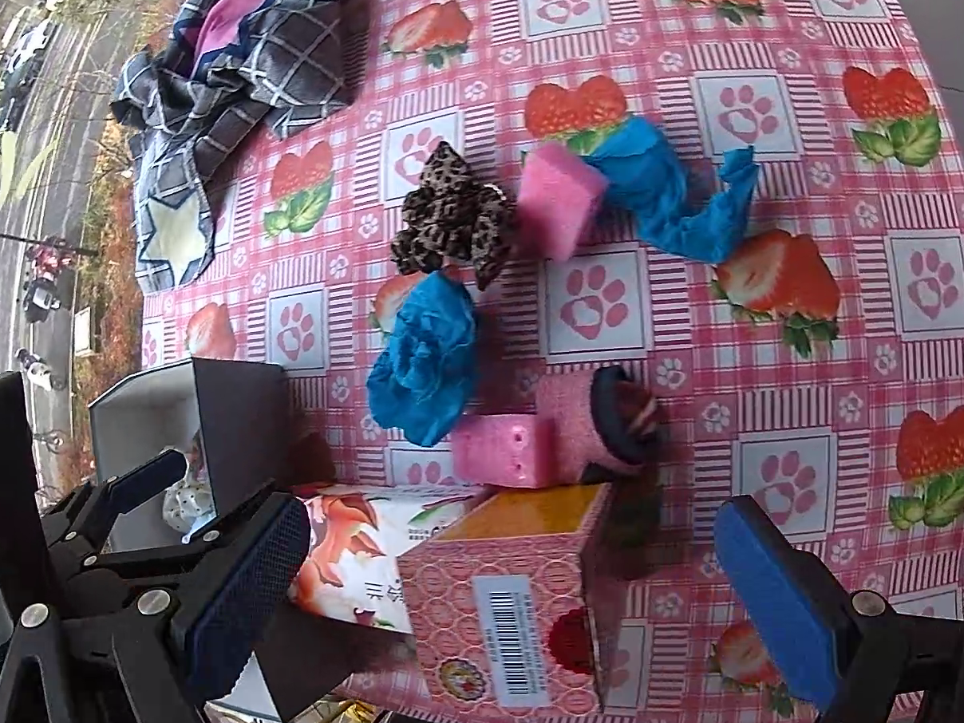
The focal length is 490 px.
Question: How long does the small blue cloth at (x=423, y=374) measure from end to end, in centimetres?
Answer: 9.4cm

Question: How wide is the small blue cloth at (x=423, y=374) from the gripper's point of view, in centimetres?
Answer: 5.8cm

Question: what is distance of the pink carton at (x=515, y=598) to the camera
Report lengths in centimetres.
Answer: 16.6cm

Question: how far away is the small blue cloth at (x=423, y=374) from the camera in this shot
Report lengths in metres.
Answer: 0.283m

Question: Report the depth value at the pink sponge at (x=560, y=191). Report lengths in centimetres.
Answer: 26.1cm

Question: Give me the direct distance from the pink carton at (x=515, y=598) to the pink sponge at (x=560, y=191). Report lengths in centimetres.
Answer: 20.5cm

